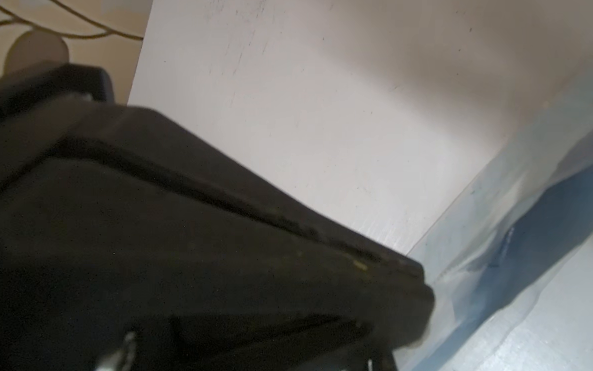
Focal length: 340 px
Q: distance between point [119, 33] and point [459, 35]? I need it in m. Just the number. 0.515
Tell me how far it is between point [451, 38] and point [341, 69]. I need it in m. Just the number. 0.080
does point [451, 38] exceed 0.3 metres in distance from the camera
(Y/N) N.
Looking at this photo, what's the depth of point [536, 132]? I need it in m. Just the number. 0.137
